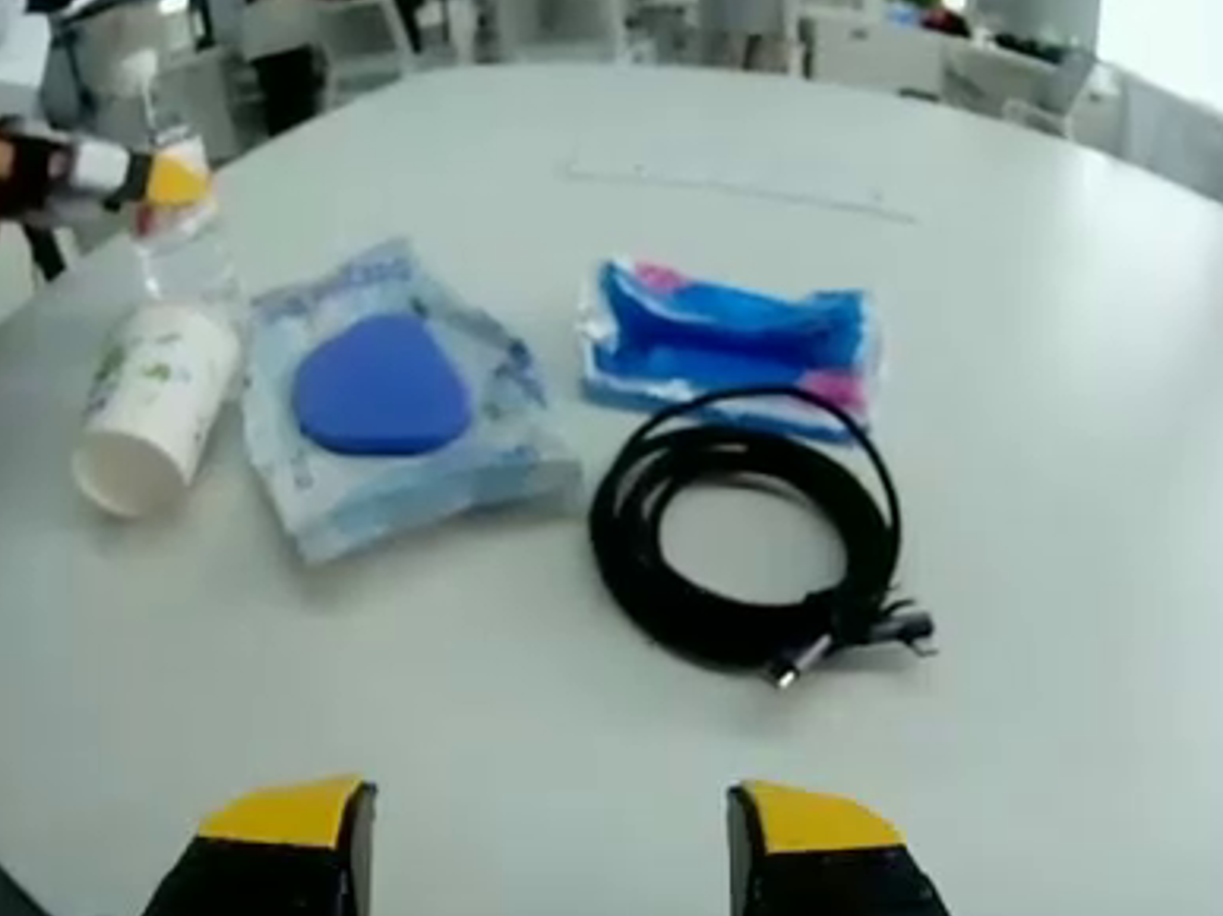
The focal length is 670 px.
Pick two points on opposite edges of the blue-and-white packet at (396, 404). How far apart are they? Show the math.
Physical span ~ 13.3 cm
Edges: (253, 467), (526, 348)
Span in the image = sqrt((526 - 253)**2 + (467 - 348)**2) = 298 px
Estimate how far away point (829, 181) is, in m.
0.490
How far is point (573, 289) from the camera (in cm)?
36.5
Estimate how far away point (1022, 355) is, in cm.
29.8
